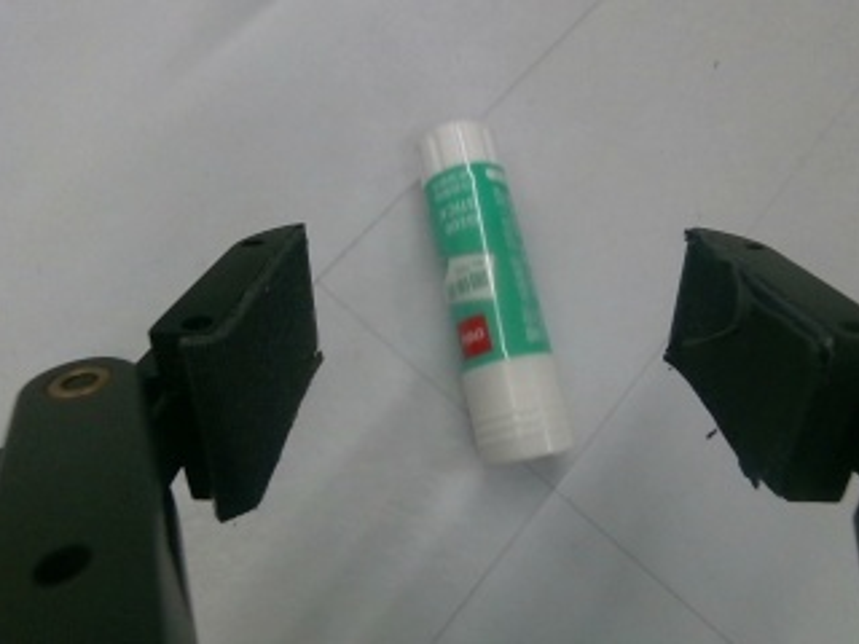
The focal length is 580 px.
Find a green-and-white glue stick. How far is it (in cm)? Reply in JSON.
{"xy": [489, 312], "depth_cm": 15.3}
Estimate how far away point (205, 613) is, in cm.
15.0
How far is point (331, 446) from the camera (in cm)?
16.3
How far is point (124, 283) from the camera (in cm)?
17.2
